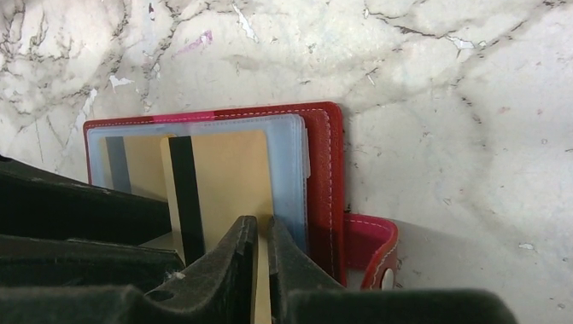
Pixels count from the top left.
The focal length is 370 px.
Input: closest to cam between the point at (328, 98) and the point at (77, 8)? Return JSON.
Output: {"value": "point at (328, 98)"}
Input: Which one is more distant from the lens: the point at (235, 217) or the point at (517, 13)? Return JSON.
Output: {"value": "point at (235, 217)"}
Input: Let me know the depth of the point at (254, 205). (in metres) Return JSON.
Output: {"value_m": 0.147}
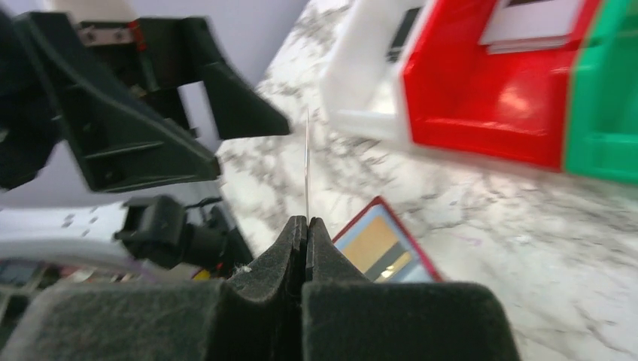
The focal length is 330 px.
Input: closest to cam between the point at (593, 243) and the point at (235, 19)? Return JSON.
Output: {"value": "point at (593, 243)"}
Input: Which one is more distant from the lens: the point at (195, 150) or the point at (602, 199)? Return JSON.
Output: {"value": "point at (602, 199)"}
Input: Let me know the depth of the point at (469, 184). (in metres) Return JSON.
Output: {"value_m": 0.278}
